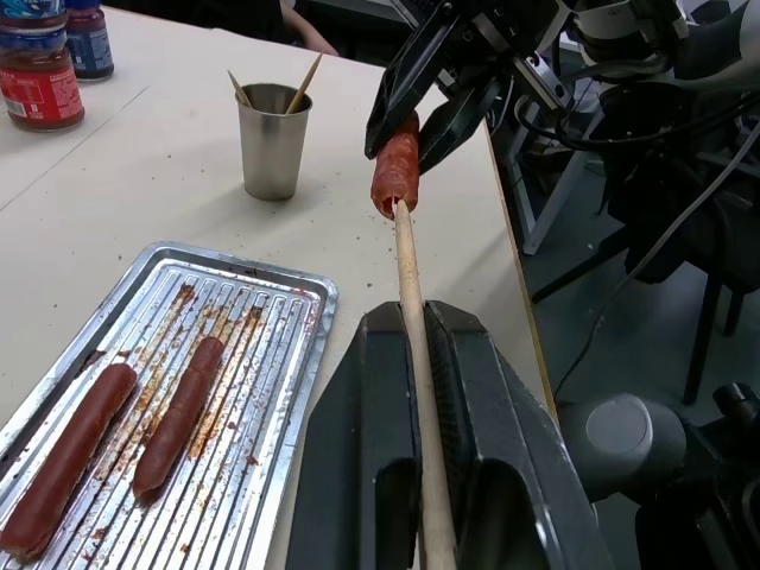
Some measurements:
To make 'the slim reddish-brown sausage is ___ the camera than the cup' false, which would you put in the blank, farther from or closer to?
farther from
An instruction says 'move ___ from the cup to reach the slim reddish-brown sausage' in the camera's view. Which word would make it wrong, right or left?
left
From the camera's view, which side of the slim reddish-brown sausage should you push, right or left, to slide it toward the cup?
right
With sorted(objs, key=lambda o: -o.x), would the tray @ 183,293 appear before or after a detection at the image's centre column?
after
